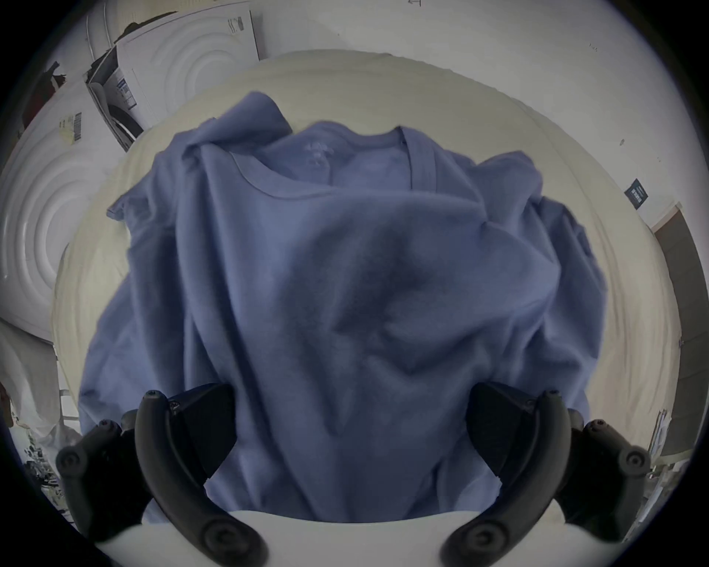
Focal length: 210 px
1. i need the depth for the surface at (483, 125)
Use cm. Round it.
20 centimetres
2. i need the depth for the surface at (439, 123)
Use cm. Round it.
19 centimetres
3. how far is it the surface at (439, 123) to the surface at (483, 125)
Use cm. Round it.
8 centimetres
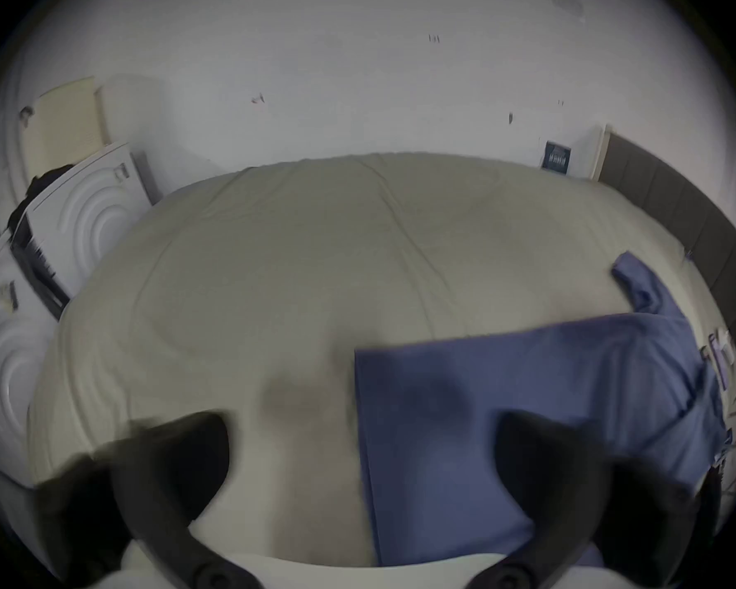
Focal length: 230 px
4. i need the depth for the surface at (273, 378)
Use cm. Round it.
18 centimetres
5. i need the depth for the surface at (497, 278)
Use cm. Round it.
25 centimetres
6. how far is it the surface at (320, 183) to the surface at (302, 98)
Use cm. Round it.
49 centimetres
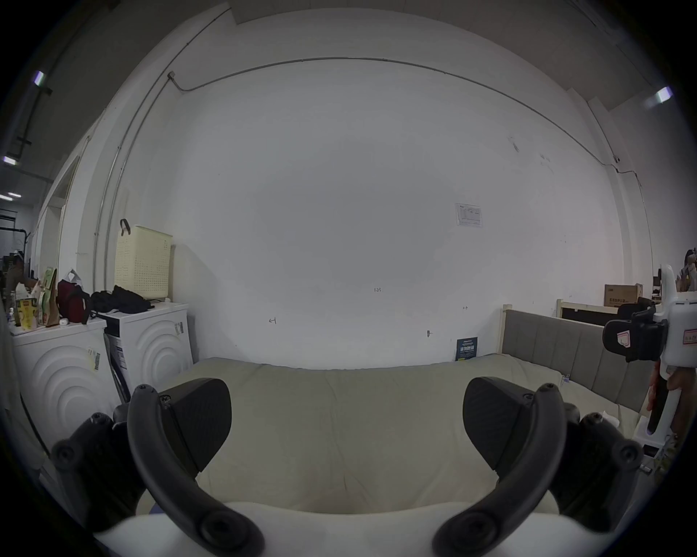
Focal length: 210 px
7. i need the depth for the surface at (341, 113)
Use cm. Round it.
120 centimetres
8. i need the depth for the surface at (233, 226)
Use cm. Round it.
120 centimetres
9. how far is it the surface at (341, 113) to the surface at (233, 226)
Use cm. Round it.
112 centimetres
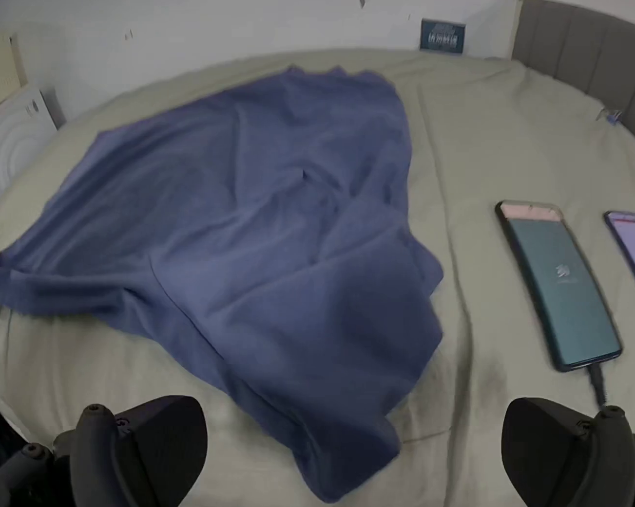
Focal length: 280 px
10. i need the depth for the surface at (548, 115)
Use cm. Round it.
34 centimetres
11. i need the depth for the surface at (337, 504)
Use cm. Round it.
11 centimetres
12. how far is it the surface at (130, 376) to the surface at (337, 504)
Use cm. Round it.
17 centimetres
